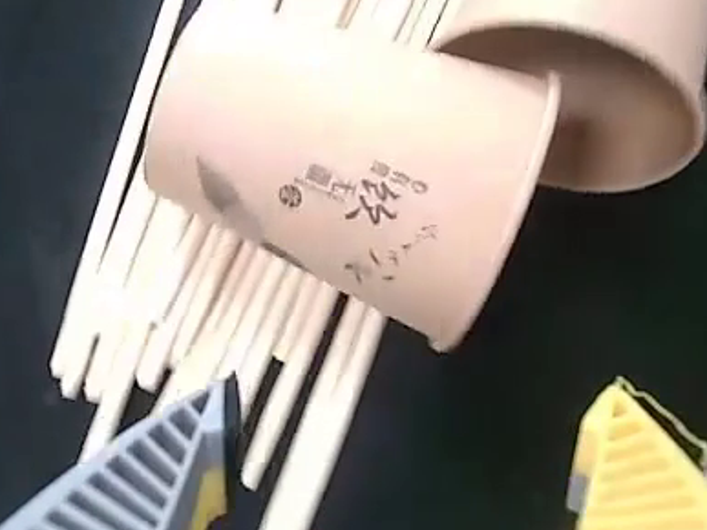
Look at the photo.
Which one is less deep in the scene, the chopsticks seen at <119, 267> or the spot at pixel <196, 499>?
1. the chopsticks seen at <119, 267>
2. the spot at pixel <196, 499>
2
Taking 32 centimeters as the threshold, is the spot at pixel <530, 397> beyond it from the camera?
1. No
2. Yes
1
